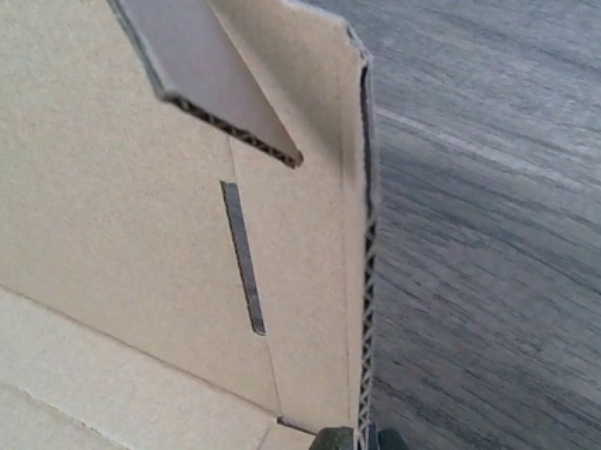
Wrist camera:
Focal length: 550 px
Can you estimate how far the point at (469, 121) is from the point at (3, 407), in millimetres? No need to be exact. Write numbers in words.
one hundred ninety-seven millimetres
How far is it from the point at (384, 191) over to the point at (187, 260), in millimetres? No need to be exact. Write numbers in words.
one hundred eight millimetres
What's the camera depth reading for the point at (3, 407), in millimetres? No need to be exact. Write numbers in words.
one hundred seventy-three millimetres
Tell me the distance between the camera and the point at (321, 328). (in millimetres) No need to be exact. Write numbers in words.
one hundred fourteen millimetres
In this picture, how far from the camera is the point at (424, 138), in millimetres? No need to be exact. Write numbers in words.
two hundred twenty-six millimetres
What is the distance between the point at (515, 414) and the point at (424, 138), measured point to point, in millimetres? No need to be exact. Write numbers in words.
one hundred seventeen millimetres
